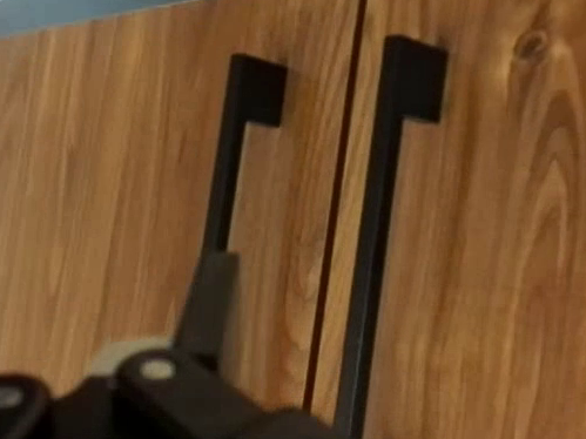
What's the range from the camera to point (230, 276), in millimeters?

It's about 146 millimeters away.

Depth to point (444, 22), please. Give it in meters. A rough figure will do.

It's roughly 0.39 meters from the lens.

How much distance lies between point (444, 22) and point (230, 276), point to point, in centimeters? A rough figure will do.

About 28 centimeters, straight-line.

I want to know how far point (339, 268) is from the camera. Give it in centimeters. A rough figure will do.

Looks like 42 centimeters.

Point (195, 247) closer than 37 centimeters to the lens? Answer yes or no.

No

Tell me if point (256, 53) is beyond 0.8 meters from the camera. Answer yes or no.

No

